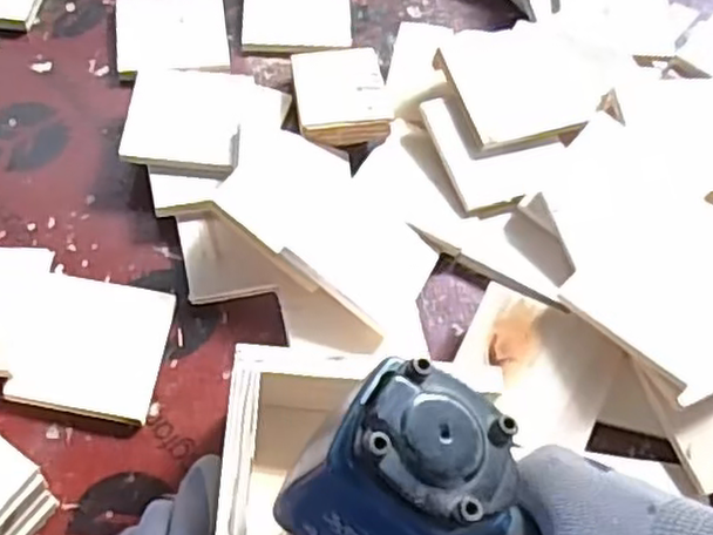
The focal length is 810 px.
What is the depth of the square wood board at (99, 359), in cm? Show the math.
Endpoints: (19, 333), (162, 361)
True size ≈ 9.7 cm
Size in the image = √((162 - 19)² + (361 - 333)²) = 146 px
Depth = focal length · true size / size in the image = 810 · 9.7 / 146 = 53.8 cm
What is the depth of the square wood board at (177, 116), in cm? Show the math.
Endpoints: (126, 111), (239, 128)
True size ≈ 8.5 cm
Size in the image = √((239 - 126)² + (128 - 111)²) = 114 px
Depth = focal length · true size / size in the image = 810 · 8.5 / 114 = 60.4 cm
